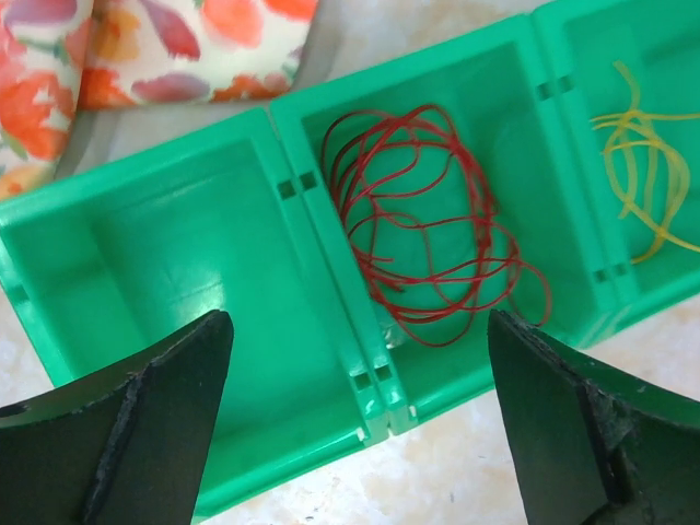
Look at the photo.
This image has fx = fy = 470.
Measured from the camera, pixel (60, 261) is 21.3 centimetres away.
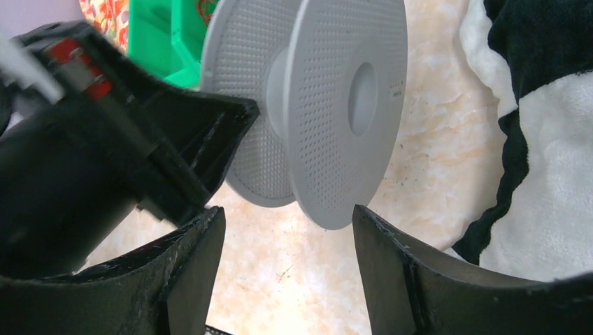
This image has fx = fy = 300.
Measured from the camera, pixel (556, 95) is 16.5 centimetres away.
